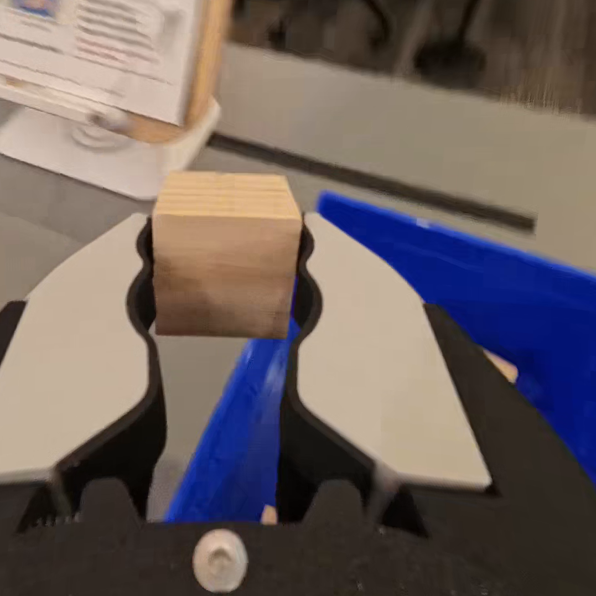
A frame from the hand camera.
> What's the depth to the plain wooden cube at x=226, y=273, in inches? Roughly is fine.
5 in
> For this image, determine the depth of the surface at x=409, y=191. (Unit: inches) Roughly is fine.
18 in
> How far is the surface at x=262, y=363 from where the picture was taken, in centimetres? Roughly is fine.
31 cm
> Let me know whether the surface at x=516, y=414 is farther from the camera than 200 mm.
no
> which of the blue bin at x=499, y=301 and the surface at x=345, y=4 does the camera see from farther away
the surface at x=345, y=4
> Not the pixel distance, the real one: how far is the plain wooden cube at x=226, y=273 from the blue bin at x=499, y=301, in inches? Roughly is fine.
11 in
